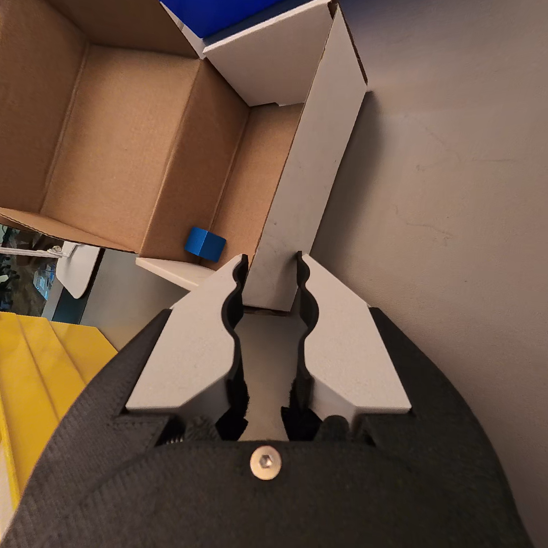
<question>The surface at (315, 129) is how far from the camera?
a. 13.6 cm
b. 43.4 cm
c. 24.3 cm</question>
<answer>a</answer>
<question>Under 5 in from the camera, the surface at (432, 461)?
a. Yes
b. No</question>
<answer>a</answer>
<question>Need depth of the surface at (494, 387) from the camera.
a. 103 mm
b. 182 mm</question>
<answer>a</answer>
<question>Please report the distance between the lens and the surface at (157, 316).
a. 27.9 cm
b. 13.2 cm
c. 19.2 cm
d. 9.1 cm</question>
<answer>d</answer>
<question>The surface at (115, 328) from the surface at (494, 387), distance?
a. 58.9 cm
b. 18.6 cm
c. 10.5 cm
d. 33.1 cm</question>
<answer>d</answer>
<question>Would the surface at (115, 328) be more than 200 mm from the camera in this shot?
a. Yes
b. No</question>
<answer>a</answer>
